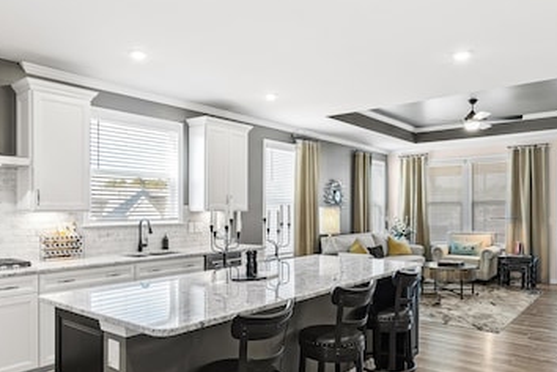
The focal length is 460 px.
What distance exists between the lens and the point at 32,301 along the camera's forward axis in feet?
12.4

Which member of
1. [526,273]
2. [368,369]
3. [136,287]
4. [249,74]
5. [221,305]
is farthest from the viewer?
[526,273]

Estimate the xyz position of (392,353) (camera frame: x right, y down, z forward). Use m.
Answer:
(0.89, 1.32, 3.58)

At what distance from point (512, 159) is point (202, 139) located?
21.2ft

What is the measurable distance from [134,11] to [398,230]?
768cm

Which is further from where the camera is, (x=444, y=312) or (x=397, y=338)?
(x=444, y=312)

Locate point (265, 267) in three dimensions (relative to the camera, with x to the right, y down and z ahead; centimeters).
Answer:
(-12, 69, 385)

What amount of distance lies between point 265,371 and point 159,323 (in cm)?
63

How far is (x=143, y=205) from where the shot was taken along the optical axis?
213 inches

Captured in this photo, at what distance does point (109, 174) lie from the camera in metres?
5.06

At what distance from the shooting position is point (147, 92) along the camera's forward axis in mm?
5358

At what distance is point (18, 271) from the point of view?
12.1 feet

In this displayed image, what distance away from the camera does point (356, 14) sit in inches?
133

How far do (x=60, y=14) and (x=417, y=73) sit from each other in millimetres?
3314

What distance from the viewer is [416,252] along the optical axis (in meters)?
9.32

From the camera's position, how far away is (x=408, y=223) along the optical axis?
10.2m

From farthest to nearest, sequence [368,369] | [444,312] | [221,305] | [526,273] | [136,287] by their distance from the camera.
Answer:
[526,273] > [444,312] > [368,369] > [136,287] > [221,305]

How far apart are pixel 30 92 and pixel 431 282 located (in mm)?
7272

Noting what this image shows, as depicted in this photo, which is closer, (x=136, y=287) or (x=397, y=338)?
(x=136, y=287)

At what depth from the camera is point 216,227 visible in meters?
6.21

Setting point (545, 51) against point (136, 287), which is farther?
point (545, 51)

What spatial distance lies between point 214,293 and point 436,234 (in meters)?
8.34

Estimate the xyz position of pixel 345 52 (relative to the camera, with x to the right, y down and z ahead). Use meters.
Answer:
(0.58, -1.16, 4.19)
